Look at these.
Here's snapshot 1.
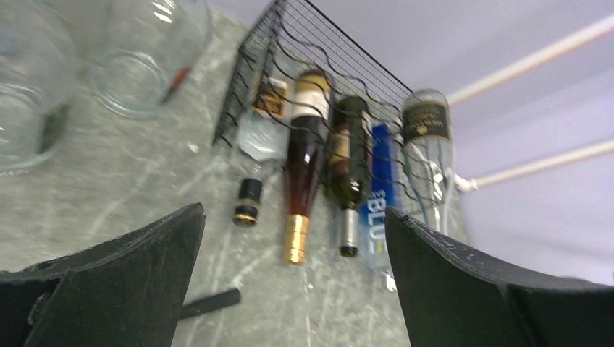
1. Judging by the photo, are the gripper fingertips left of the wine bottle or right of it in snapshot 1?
Left
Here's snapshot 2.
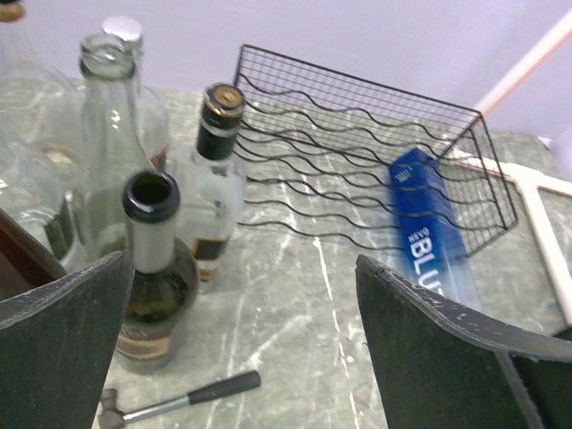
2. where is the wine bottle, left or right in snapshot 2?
Left
